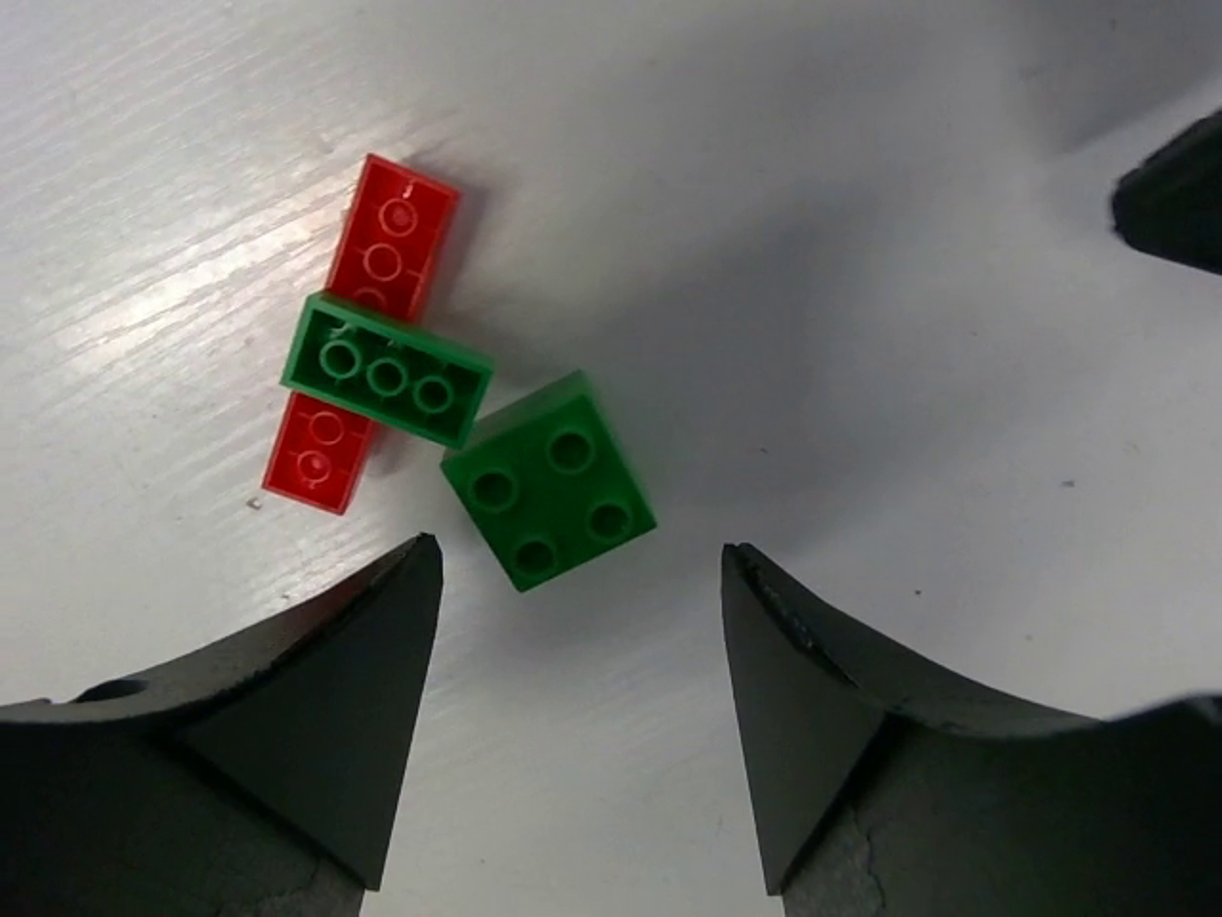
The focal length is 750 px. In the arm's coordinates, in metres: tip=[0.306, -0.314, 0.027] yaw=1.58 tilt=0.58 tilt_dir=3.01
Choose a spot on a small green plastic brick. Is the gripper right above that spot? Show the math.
Small green plastic brick: at (554, 497)
Spot straight below the gripper: (578, 552)
Gap right in the picture ~ -0.005 m
Gap up in the picture ~ 0.013 m
Picture right, in the arm's axes = (cos(yaw), sin(yaw)) = (cos(1.58), sin(1.58)) = (-0.009, 1.000)
Picture up, in the arm's axes = (-sin(yaw), cos(yaw)) = (-1.000, -0.009)
Move = gap right * picture right + gap up * picture up = -0.005 * (-0.009, 1.000) + 0.013 * (-1.000, -0.009) = (-0.013, -0.005) m
Goal = tip + move = (0.306, -0.314) + (-0.013, -0.005) = (0.293, -0.319) m
Length of the move = sqrt((-0.013)**2 + (-0.005)**2) = 0.014 m
Lined up (within 0.02 m)? 0.014 < 0.02, so yes
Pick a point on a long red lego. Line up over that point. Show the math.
Long red lego: at (388, 253)
Spot straight below the gripper: (578, 552)
Gap right in the picture ~ -0.032 m
Gap up in the picture ~ 0.057 m
Picture right, in the arm's axes = (cos(yaw), sin(yaw)) = (cos(1.58), sin(1.58)) = (-0.009, 1.000)
Picture up, in the arm's axes = (-sin(yaw), cos(yaw)) = (-1.000, -0.009)
Move = gap right * picture right + gap up * picture up = -0.032 * (-0.009, 1.000) + 0.057 * (-1.000, -0.009) = (-0.057, -0.033) m
Goal = tip + move = (0.306, -0.314) + (-0.057, -0.033) = (0.249, -0.347) m
Length of the move = sqrt((-0.057)**2 + (-0.033)**2) = 0.066 m
Lined up before the move (within 0.02 m)? 0.066 >= 0.02, so no
